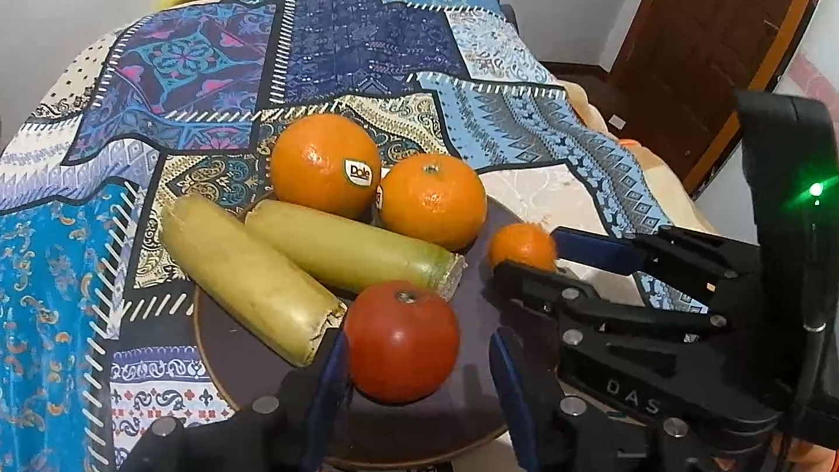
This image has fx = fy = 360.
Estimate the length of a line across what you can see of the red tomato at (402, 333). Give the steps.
Actual span ≈ 5.0 cm
Edge pixels: (396, 280), (411, 404)
Span in the image = sqrt((411 - 396)^2 + (404 - 280)^2) = 125 px
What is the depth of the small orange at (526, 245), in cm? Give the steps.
Actual span ≈ 3.3 cm
Edge pixels: (490, 243), (554, 247)
Span in the image = sqrt((554 - 490)^2 + (247 - 243)^2) = 64 px
Distance from the camera = focal length * actual span / span in the image = 360 * 3.3 / 64 = 18.6 cm
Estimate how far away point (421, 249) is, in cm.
16.7
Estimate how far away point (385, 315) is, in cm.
12.6
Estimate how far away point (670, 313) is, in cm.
10.5
